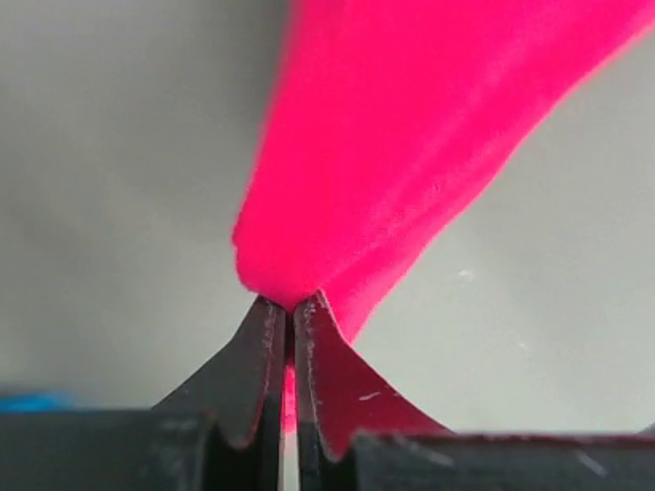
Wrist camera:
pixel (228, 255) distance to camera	27 centimetres
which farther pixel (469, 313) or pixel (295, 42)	Pixel (469, 313)
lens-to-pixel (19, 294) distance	26 centimetres
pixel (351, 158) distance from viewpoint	23 centimetres
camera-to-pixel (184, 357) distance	29 centimetres
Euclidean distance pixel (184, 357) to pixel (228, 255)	5 centimetres
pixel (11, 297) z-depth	26 centimetres
